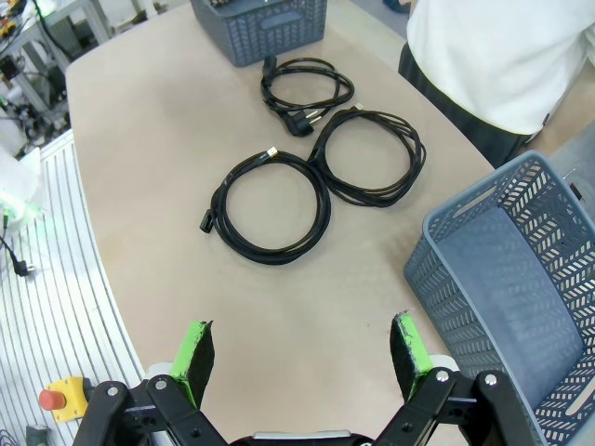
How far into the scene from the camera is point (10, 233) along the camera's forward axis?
62.2cm

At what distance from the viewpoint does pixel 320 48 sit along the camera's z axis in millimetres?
607

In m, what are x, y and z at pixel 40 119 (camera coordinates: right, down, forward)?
(-1.704, -0.733, 1.677)

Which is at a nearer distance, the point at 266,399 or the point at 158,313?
the point at 266,399

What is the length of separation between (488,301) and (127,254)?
506mm

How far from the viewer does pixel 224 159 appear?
50.0 centimetres

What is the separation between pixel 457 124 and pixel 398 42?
6.032 ft

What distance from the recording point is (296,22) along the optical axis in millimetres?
546

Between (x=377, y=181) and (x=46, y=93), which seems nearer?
(x=377, y=181)

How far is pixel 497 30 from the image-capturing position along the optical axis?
0.39m

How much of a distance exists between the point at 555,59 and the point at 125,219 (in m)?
0.70

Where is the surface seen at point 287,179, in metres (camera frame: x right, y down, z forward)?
(-0.015, -0.072, 0.481)

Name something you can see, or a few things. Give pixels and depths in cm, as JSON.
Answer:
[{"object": "red stop button", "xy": [52, 400], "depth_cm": 39.8}]

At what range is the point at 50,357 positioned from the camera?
0.51 m

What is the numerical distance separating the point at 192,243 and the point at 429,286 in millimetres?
308

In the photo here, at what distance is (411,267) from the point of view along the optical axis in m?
0.38

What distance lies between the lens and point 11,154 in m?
1.58

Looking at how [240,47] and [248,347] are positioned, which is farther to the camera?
[240,47]
